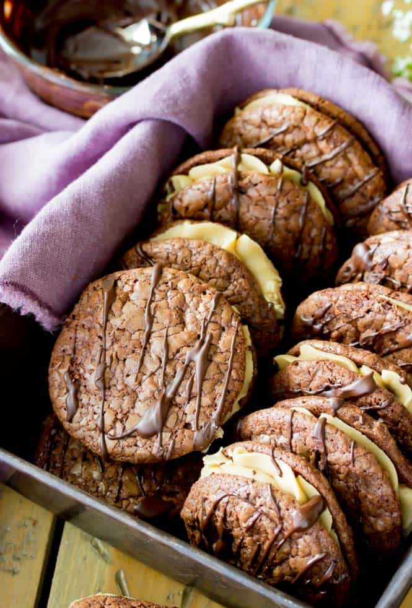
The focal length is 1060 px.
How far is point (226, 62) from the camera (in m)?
0.467
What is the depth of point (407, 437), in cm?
36.8
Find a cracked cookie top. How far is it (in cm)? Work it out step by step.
Pixel: (315, 146)
Edges: (247, 99), (385, 193)
Size in the image = √((385 − 247)² + (193 − 99)²) = 167 px
Actual size ≈ 7.0 cm
Distance from the camera = focal length × actual size ÷ size in the image = 1060 × 7.0 ÷ 167 = 44.4 cm
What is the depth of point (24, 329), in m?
0.413
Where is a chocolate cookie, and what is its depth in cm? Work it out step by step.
Pixel: (149, 366)
Edges: (58, 415), (238, 316)
Size in the image = √((238 − 58)² + (415 − 316)²) = 205 px
Actual size ≈ 7.5 cm
Distance from the camera = focal length × actual size ÷ size in the image = 1060 × 7.5 ÷ 205 = 38.8 cm
